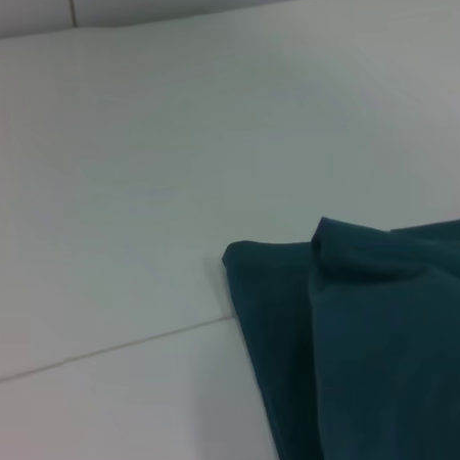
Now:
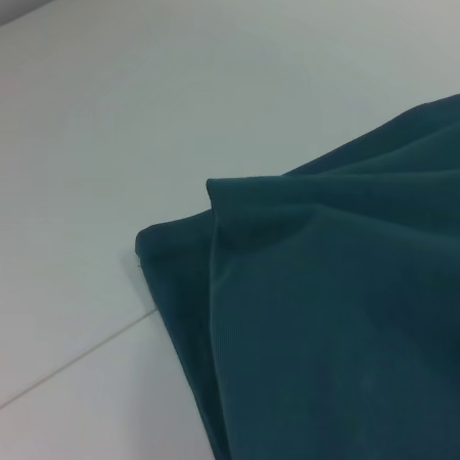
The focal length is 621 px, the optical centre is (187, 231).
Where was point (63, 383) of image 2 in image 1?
[138, 354]
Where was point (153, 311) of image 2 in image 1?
[231, 317]
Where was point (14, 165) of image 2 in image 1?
[110, 152]
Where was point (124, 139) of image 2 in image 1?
[219, 159]
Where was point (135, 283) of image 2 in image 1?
[217, 287]
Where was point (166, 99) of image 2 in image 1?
[264, 136]
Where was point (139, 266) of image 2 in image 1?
[222, 273]
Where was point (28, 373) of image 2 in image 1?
[104, 336]
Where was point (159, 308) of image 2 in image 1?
[239, 315]
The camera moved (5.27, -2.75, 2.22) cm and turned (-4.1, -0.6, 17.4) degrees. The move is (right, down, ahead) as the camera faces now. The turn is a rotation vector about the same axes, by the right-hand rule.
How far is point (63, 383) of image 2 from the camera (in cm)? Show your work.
Same point in image 1: (138, 354)
Lens distortion: small
Without the rotation = (138, 354) rotated by (4.1, 0.6, -17.4) degrees = (177, 317)
Shift in x = 177 - 63 = 114 px
Pixels from centre = 177 - 187 = -10 px
Depth = (focal length * move right - pixels from centre * move ahead) / shift = (621 * 5.27 - (-10) * 2.22) / 114 = (3272.67 - (-22.2)) / 114 = 3294.87 / 114 = 28.9 cm
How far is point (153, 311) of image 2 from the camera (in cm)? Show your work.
Same point in image 1: (231, 317)
Lens distortion: small
Without the rotation = (231, 317) rotated by (4.1, 0.6, -17.4) degrees = (254, 255)
Shift in x = 254 - 153 = 101 px
Pixels from centre = 254 - 187 = 67 px
Depth = (focal length * move right - pixels from centre * move ahead) / shift = (621 * 5.27 - 67 * 2.22) / 101 = (3272.67 - 148.74) / 101 = 3123.93 / 101 = 30.9 cm
